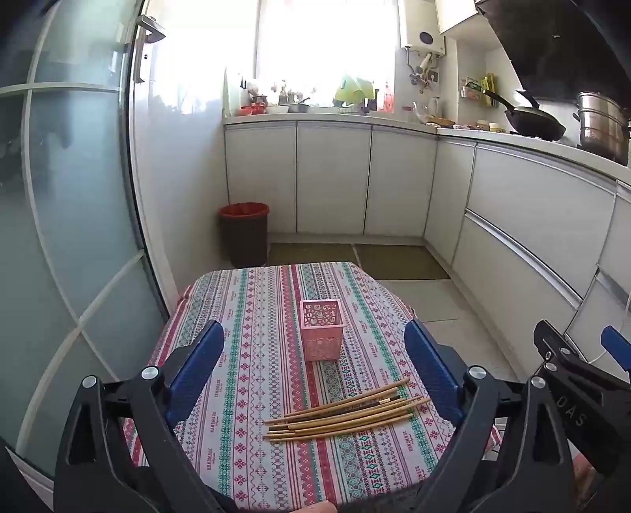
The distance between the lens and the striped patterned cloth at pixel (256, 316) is 56.4 centimeters.
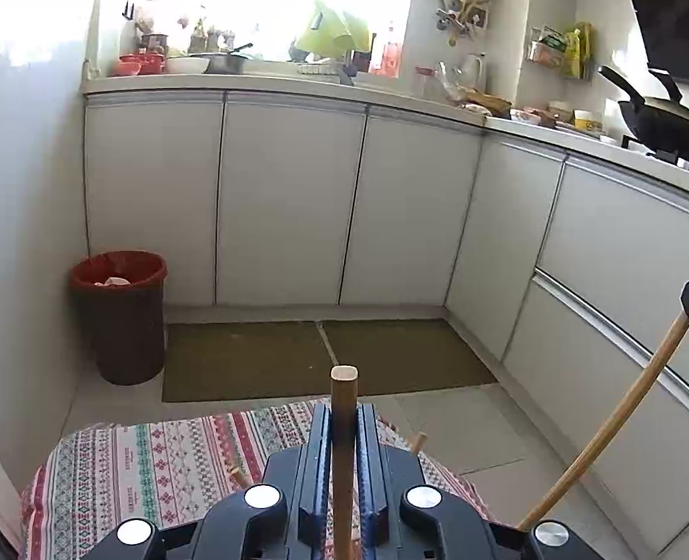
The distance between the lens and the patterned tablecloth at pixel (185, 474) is 47.5 centimeters.
